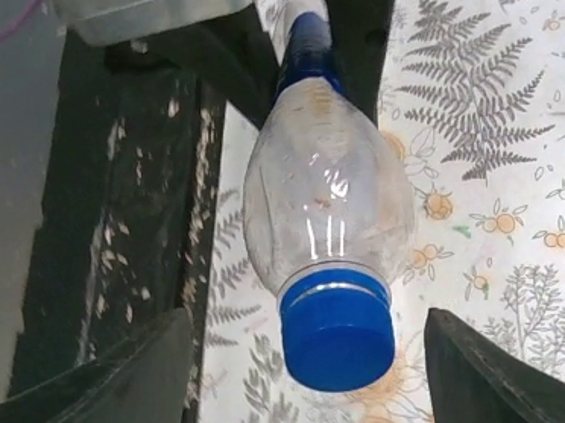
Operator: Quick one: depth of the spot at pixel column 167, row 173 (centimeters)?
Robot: I'd say 45.9 cm.
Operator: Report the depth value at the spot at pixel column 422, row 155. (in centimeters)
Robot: The spot at pixel column 422, row 155 sits about 40.6 cm away.
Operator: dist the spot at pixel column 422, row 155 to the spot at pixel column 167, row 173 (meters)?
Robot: Approximately 0.190 m.
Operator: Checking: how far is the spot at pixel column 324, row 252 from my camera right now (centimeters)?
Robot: The camera is 17.1 cm from the spot at pixel column 324, row 252.
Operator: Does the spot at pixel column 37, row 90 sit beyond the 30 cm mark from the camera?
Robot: yep
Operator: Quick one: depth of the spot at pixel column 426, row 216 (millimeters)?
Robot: Close to 389 mm.
